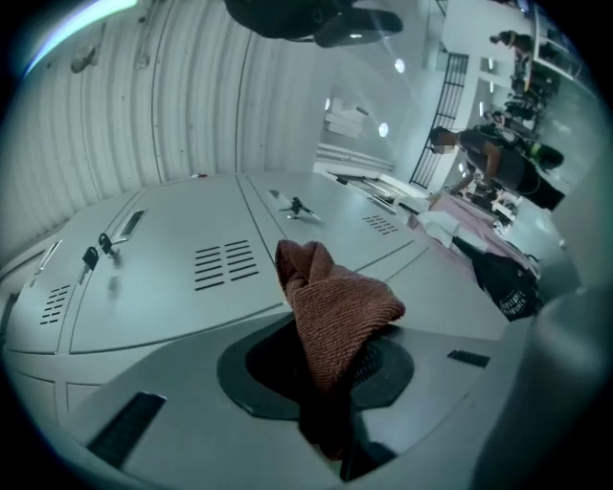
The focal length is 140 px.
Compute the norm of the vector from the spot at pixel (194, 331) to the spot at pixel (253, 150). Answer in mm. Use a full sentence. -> The distance of the spot at pixel (194, 331) from the spot at pixel (253, 150) is about 1516 mm.
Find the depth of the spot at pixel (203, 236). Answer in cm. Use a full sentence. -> The spot at pixel (203, 236) is at a depth of 19.3 cm.
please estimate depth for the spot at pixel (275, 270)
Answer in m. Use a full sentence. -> Looking through the camera, the spot at pixel (275, 270) is about 0.166 m away.
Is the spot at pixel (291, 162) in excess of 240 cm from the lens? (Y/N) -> N
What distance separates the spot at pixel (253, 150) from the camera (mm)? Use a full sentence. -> The range from the camera to the spot at pixel (253, 150) is 1188 mm.
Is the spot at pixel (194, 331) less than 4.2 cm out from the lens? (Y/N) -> N
